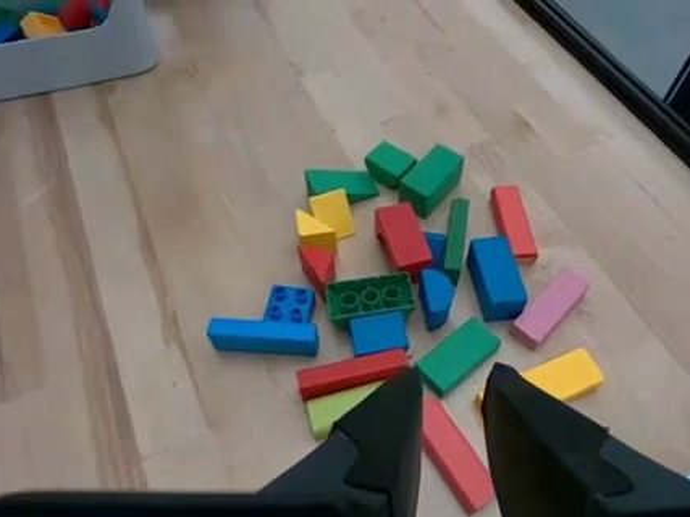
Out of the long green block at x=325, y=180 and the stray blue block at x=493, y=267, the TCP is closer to the stray blue block.
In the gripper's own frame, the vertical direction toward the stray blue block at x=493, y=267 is down.
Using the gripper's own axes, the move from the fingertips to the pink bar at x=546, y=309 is 9.6 centimetres right, 9.7 centimetres down and 27.6 centimetres forward.
